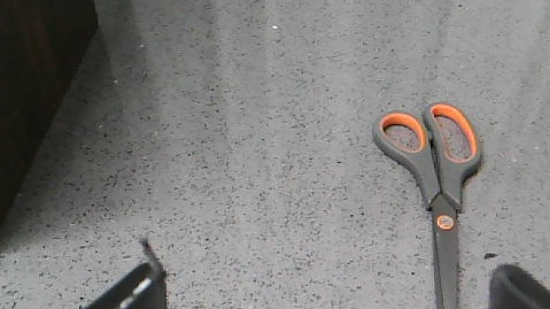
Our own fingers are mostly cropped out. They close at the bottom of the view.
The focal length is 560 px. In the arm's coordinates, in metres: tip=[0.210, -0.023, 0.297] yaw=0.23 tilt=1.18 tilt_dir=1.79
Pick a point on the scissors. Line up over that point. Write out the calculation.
Scissors: pixel (442, 157)
Where the gripper would land: below the picture
Gap right in the picture ≈ 0.078 m
Gap up in the picture ≈ 0.217 m
Picture right, in the arm's axes = (cos(yaw), sin(yaw)) = (cos(0.23), sin(0.23)) = (0.974, 0.228)
Picture up, in the arm's axes = (-sin(yaw), cos(yaw)) = (-0.228, 0.974)
Move = gap right × picture right + gap up × picture up = 0.078 × (0.974, 0.228) + 0.217 × (-0.228, 0.974) = (0.026, 0.229) m
Target = tip + move = (0.210, -0.023) + (0.026, 0.229) = (0.236, 0.206) m
Length of the move = √(0.026² + 0.229²) = 0.230 m
Lined up before moving (within 0.02 m)? 0.230 ≥ 0.02, so no
